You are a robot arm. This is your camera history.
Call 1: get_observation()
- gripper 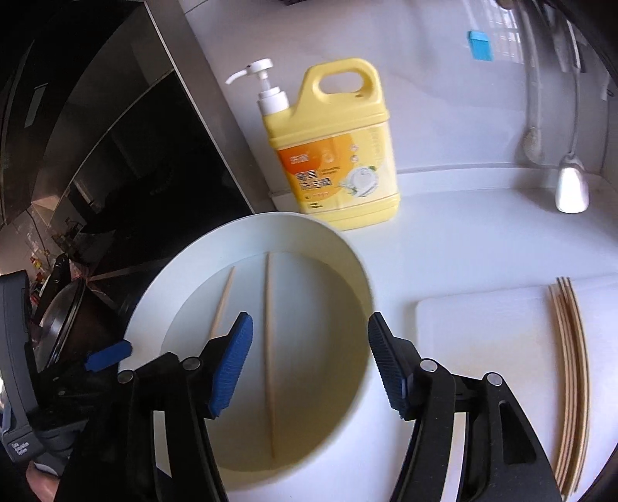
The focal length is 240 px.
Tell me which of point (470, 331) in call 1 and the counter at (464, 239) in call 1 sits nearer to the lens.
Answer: point (470, 331) in call 1
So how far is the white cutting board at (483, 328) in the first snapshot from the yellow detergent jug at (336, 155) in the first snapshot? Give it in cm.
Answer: 23.2 centimeters
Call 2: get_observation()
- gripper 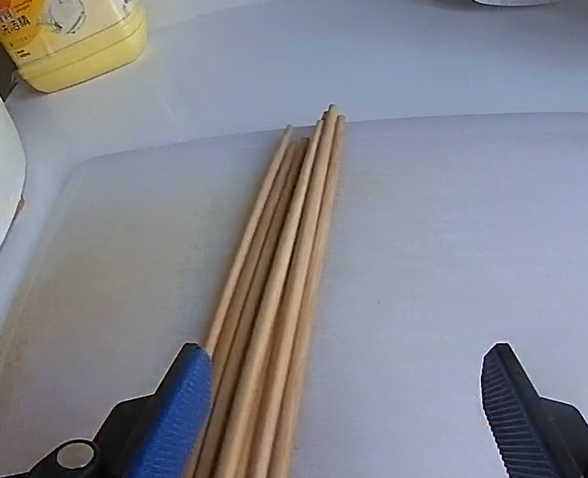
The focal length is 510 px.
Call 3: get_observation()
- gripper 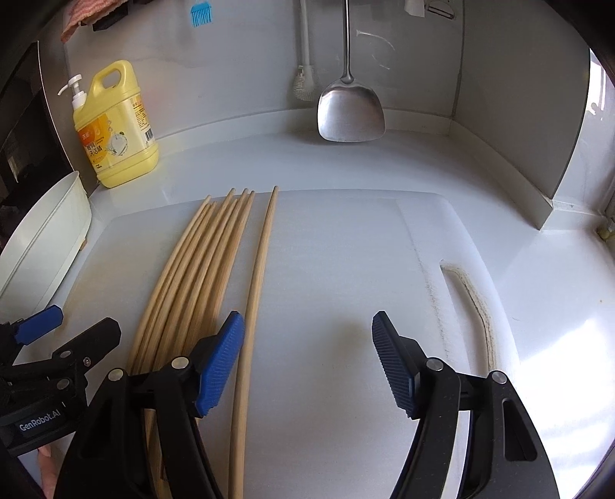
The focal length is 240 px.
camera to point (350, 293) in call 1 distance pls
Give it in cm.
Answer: 23.3 centimeters
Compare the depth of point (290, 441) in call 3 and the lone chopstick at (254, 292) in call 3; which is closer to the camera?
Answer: point (290, 441) in call 3
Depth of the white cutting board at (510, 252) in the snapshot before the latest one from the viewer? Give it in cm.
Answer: 20.4 centimeters
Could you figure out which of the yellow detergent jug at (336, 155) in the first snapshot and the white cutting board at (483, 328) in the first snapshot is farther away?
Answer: the yellow detergent jug
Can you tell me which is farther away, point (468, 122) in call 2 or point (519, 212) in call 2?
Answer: point (468, 122) in call 2
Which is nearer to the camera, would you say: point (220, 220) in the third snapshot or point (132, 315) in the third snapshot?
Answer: point (132, 315) in the third snapshot
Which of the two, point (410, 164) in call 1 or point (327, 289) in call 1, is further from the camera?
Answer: point (410, 164) in call 1
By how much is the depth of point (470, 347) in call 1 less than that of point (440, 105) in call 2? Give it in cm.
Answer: 11.8 centimeters
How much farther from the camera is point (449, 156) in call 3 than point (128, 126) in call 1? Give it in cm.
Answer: 6.9 centimeters
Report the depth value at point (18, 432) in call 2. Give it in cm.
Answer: 22.2 centimeters
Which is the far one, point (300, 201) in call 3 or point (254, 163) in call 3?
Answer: point (254, 163) in call 3
